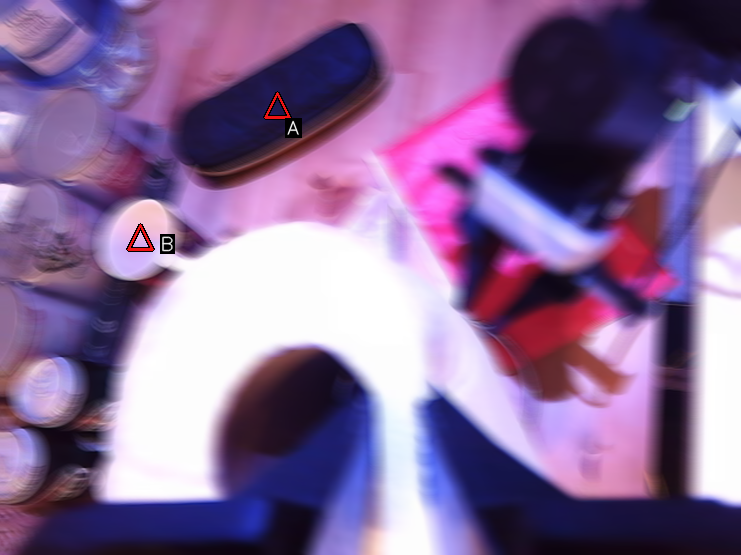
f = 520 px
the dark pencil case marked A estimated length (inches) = 9.1
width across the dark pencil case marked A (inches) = 3.4
